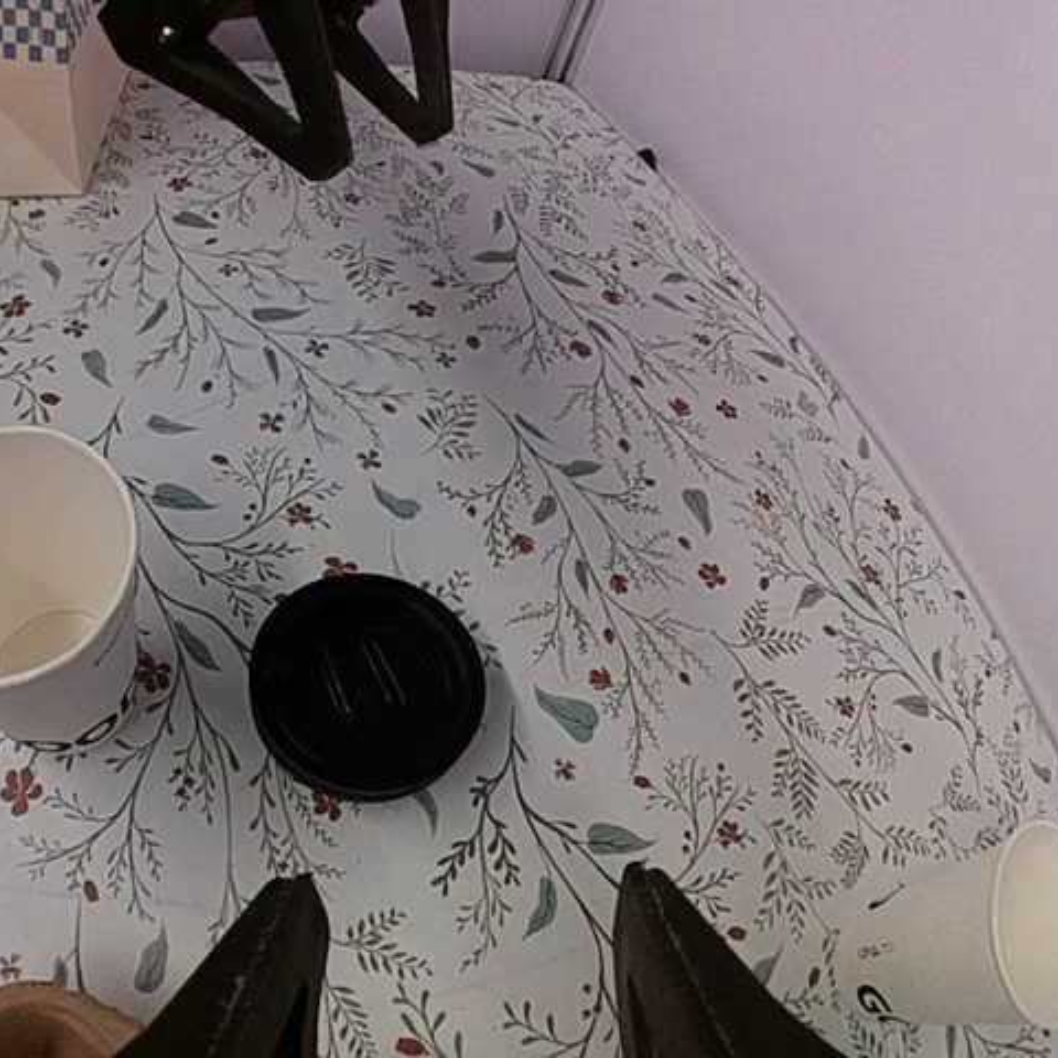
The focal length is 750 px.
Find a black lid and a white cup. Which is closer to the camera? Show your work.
Black lid: pixel (366, 671), depth ≈ 29.3 cm
White cup: pixel (3, 541), depth ≈ 23.6 cm
Depths: 23.6 < 29.3
Closer: white cup
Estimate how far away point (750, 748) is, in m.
0.340
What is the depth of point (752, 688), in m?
0.360
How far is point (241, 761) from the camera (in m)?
0.278
